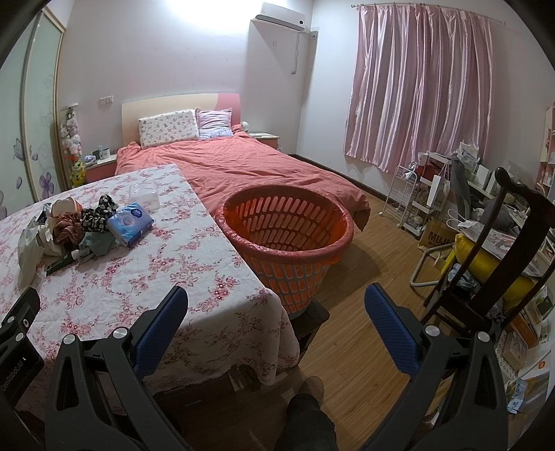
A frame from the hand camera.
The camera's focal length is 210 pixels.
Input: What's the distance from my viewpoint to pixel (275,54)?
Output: 7.6 ft.
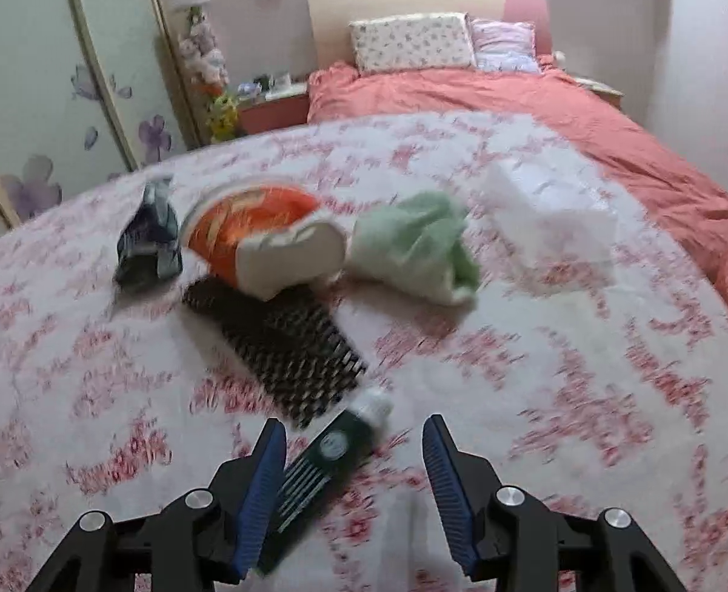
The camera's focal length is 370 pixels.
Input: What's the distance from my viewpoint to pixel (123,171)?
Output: 4.5 ft.
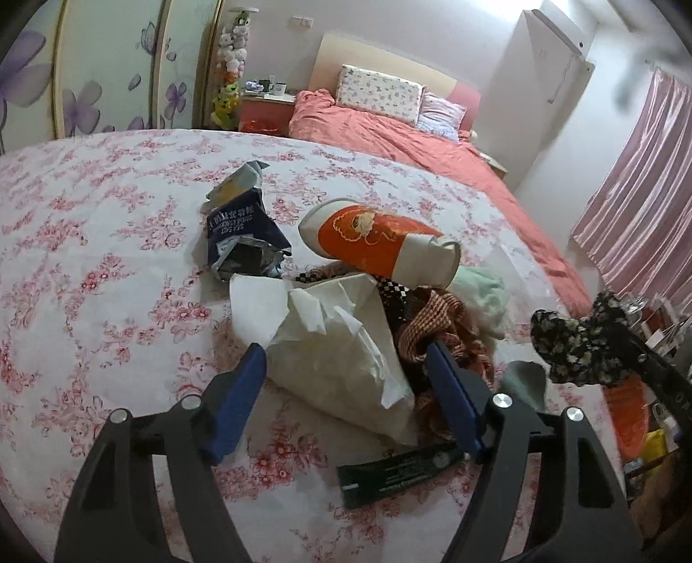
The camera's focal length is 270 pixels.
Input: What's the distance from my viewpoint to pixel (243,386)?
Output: 0.3 ft.
